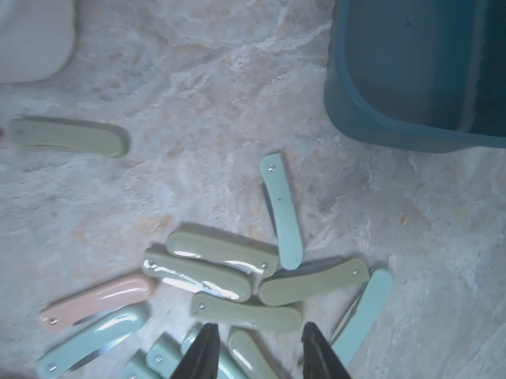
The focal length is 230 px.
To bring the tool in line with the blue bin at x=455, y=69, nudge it right.
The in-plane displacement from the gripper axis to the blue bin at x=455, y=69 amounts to 19 cm to the right and 10 cm up.
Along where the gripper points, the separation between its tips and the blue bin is 19 cm.
